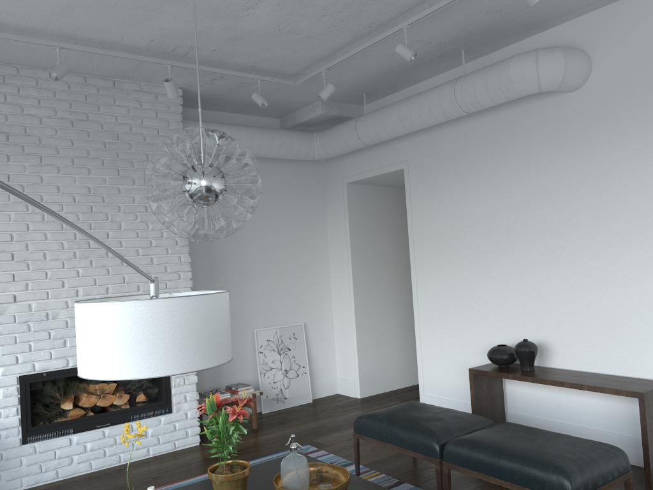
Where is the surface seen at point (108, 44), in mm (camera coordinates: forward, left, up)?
(4118, 1590, 1456)

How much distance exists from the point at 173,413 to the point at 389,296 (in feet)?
9.49

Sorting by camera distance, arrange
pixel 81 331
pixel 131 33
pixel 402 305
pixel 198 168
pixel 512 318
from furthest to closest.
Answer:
1. pixel 402 305
2. pixel 512 318
3. pixel 131 33
4. pixel 198 168
5. pixel 81 331

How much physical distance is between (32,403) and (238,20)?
3211 millimetres

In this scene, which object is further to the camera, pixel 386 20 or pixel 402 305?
pixel 402 305

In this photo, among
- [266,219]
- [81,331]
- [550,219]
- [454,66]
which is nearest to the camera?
[81,331]

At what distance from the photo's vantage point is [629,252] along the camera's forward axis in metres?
3.92

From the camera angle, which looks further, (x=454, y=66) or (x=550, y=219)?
(x=454, y=66)

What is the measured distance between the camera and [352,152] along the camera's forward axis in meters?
6.34

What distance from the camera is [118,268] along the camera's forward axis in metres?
4.71

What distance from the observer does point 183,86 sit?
5135 mm

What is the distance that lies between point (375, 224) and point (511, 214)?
7.27ft

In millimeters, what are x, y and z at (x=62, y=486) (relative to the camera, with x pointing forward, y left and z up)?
(4230, 1972, -1805)

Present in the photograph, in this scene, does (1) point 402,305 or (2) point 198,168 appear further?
(1) point 402,305

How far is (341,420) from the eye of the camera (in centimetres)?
554

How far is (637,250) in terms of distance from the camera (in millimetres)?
3875

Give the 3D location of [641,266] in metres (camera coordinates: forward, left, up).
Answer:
(3.86, -2.15, -0.15)

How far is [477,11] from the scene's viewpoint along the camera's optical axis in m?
3.95

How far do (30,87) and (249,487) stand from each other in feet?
11.4

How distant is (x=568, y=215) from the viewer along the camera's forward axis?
4276mm

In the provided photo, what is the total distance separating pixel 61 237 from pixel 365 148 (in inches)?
126

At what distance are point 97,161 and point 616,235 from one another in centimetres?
405

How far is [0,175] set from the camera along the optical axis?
13.9 feet
